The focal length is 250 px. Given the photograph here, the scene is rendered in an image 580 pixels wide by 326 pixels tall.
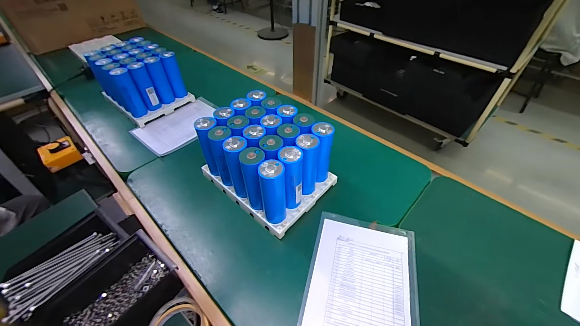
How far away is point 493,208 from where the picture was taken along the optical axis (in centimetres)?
48.4

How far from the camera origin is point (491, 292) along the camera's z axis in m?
0.385

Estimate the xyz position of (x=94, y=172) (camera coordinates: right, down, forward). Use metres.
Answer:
(-0.525, 0.025, 0.675)

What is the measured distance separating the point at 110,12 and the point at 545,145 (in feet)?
10.005

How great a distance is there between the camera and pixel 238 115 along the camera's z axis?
46.6 centimetres

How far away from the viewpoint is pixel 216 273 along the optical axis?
1.351ft

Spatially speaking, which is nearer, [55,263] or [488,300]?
[488,300]

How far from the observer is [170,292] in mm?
414

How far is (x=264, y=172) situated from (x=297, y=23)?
0.479m

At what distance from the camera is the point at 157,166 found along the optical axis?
1.887ft

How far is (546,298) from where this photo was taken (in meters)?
0.379

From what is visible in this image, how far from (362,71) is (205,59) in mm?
1442

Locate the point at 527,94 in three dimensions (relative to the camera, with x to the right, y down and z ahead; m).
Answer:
(2.011, -0.577, 2.129)

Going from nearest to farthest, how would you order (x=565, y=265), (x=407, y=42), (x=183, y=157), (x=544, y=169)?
1. (x=565, y=265)
2. (x=183, y=157)
3. (x=407, y=42)
4. (x=544, y=169)

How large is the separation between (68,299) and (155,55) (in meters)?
0.560

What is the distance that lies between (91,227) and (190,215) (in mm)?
193

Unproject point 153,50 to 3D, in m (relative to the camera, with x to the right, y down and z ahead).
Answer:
(-0.366, -0.302, 0.674)

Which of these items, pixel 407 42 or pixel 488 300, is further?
pixel 407 42

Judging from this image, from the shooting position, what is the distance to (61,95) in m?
0.764

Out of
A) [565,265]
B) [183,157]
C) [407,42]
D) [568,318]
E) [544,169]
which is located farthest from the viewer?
[544,169]

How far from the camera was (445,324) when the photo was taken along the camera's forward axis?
0.358 meters

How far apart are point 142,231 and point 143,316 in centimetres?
13.1

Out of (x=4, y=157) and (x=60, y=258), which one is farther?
(x=4, y=157)
